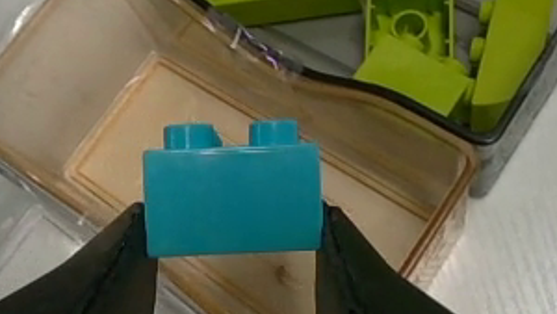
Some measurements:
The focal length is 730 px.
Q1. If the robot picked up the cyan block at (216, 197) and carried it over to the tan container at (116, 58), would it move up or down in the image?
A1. Up.

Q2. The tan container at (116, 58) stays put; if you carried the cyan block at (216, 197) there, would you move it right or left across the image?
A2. Left.

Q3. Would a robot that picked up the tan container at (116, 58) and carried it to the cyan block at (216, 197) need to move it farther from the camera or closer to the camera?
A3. Closer.

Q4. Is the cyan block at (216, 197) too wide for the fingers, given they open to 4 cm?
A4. No.

